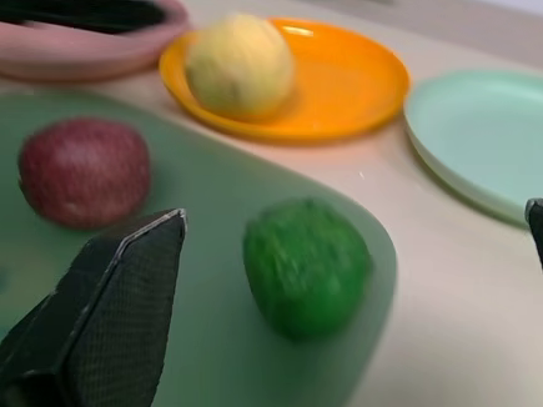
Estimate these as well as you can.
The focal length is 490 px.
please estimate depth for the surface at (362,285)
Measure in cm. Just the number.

20.0

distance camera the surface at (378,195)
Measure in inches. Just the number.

12.0

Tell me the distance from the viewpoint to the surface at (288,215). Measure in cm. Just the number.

21.1

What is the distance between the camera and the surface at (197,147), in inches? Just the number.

13.1

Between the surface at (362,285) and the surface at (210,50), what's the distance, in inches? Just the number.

7.5

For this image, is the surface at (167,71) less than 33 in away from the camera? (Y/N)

Y

